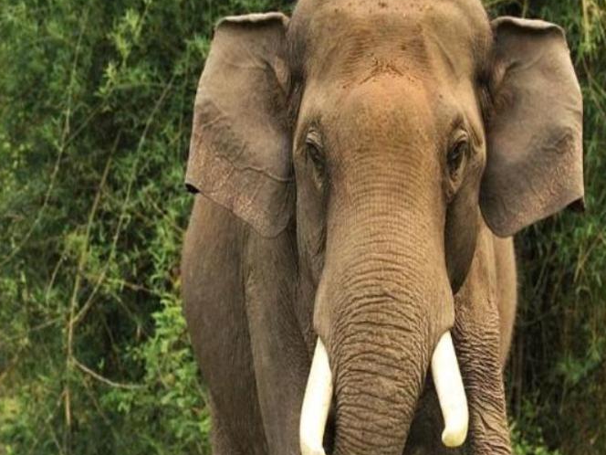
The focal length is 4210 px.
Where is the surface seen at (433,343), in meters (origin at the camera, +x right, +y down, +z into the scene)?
(0.35, 0.31, 11.29)

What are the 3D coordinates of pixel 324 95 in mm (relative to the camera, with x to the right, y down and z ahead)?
(60, -366, 11711)

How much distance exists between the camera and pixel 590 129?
2273 centimetres

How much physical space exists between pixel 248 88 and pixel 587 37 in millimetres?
8480

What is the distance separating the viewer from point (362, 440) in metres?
11.1

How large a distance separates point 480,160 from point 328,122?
0.66m

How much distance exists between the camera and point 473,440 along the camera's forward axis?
12.1 meters

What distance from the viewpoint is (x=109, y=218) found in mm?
23940

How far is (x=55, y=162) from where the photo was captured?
79.3 feet

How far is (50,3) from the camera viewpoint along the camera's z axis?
23135 millimetres

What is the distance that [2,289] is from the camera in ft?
82.1

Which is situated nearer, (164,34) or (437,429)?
(437,429)

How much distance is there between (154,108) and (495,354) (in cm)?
1046

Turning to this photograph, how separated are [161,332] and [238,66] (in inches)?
361

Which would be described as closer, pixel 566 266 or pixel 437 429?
pixel 437 429

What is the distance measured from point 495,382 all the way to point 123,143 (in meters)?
12.0

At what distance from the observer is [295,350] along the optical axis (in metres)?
12.6

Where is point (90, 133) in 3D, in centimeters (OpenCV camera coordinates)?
(-120, -53, 2390)

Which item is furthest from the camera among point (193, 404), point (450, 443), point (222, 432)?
point (193, 404)

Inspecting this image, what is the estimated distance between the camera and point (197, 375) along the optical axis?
22.0m

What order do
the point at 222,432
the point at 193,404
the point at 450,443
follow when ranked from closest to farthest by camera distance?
1. the point at 450,443
2. the point at 222,432
3. the point at 193,404

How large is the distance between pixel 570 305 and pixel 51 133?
3.31 metres

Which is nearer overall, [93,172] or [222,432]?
[222,432]
